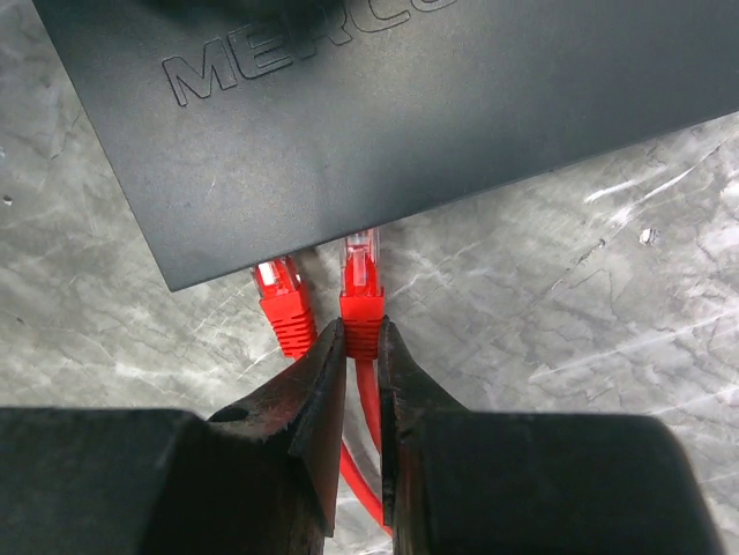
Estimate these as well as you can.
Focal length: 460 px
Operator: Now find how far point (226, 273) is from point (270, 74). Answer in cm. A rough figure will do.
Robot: Best guess: 5 centimeters.
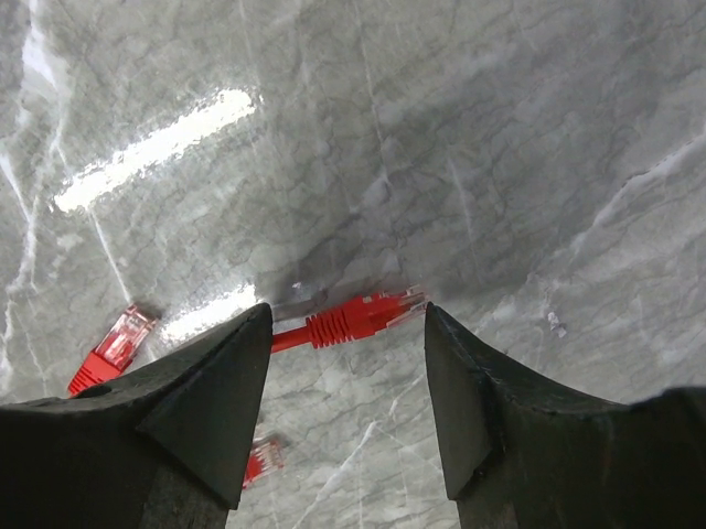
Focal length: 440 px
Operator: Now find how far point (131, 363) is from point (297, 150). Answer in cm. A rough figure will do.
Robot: Best guess: 11 centimeters.
